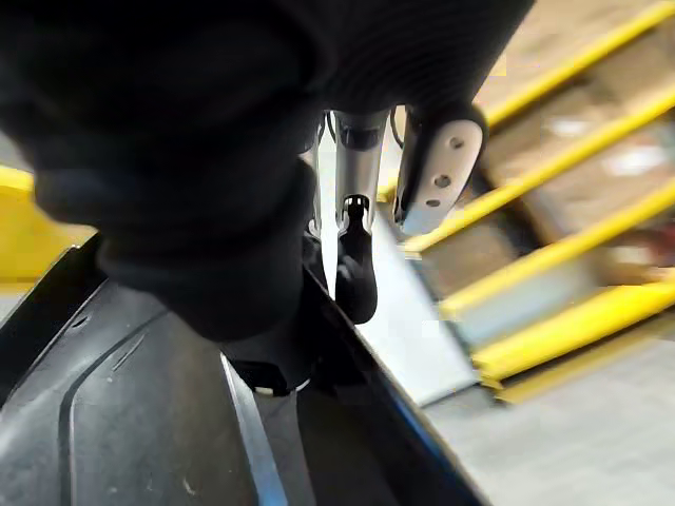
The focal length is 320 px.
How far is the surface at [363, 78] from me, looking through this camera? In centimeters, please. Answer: ~6.9 cm
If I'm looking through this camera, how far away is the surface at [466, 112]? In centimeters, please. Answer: ~7.8 cm
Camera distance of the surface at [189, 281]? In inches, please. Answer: ~2.7 in
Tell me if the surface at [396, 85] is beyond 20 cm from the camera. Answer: Nope
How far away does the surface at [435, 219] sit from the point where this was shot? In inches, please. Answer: ~4.2 in
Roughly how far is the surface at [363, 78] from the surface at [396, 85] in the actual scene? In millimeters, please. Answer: ~8 mm
